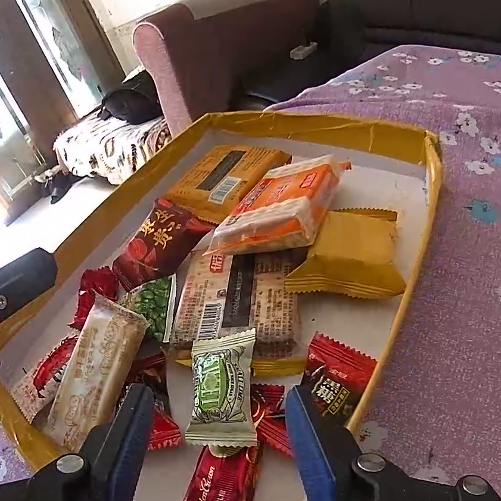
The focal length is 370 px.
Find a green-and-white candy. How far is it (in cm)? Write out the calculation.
Position in the image: (223, 389)
Opposite edges: (192, 392), (250, 391)
Apparent span = √((250 − 192)² + (392 − 391)²) = 58 px
True span ≈ 2.6 cm
Depth = focal length × true span ÷ apparent span = 370 × 2.6 ÷ 58 = 16.6 cm
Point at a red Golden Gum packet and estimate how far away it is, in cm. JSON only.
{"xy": [216, 497], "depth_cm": 14.5}
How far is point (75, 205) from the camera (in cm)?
234.4
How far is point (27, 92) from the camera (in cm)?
232.3
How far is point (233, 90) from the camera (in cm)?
128.2
